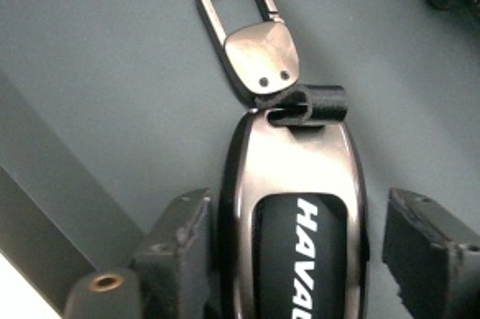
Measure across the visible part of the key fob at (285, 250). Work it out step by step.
Real size: about 3.5 cm
Edge pixels: (221, 250), (367, 250)
Apparent size = 367 - 221 = 146 px
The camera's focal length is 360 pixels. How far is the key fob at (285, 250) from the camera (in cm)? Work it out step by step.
Distance = focal length * real size / apparent size = 360 * 3.5 / 146 = 8.6 cm
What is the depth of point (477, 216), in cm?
12.1
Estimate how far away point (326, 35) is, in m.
0.116
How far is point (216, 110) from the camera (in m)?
0.111
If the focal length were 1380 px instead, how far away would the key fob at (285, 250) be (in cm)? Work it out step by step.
Distance = focal length * real size / apparent size = 1380 * 3.5 / 146 = 33.1 cm
